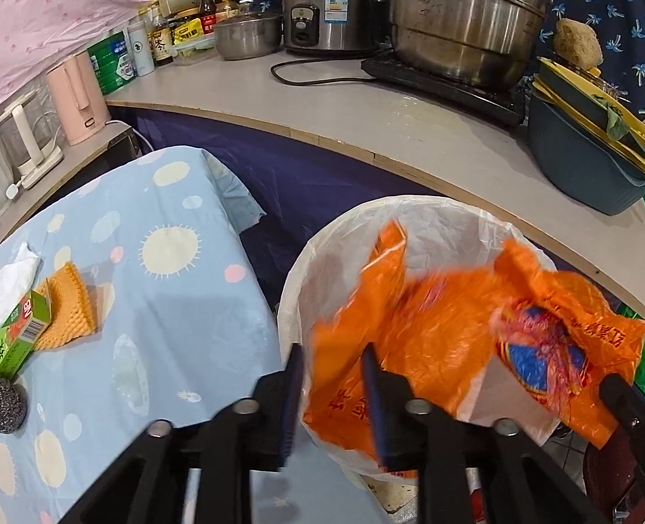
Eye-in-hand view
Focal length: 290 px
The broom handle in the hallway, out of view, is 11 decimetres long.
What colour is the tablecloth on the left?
Light blue
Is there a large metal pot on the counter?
Yes, a large metal pot is on the counter.
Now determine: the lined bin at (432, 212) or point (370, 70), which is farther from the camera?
point (370, 70)
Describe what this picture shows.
Black gripper jaws are near an orange plastic bag over a bin with a white liner, between a table with a patterned cloth and a counter holding pots and other kitchen items.
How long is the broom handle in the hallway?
11 decimetres
